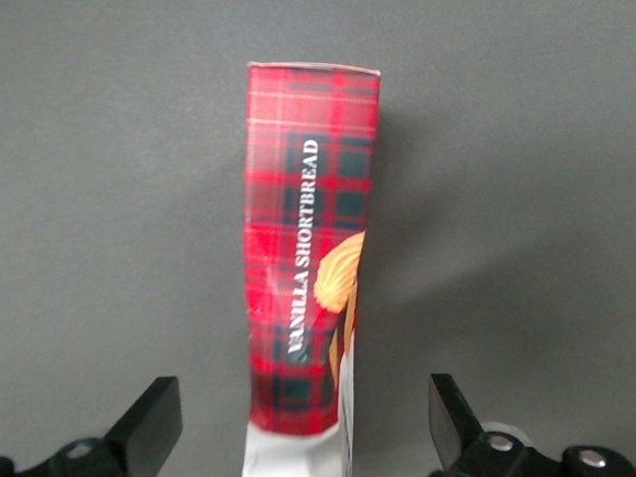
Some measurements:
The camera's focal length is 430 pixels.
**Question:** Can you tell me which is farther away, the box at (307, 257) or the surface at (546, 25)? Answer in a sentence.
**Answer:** The surface at (546, 25) is the more distant one.

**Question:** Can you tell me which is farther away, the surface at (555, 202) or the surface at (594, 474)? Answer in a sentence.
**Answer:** The surface at (555, 202) is the more distant one.

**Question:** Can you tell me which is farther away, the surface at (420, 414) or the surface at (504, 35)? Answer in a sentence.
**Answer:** The surface at (420, 414) is the more distant one.

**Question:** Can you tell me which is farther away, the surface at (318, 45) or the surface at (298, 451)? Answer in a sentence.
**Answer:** The surface at (318, 45) is the more distant one.

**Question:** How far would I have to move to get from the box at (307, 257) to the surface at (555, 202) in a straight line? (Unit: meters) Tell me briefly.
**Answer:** About 0.164 metres, straight-line.

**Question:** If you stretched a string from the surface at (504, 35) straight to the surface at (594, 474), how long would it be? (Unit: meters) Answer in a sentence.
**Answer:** I'd say 0.203 metres.

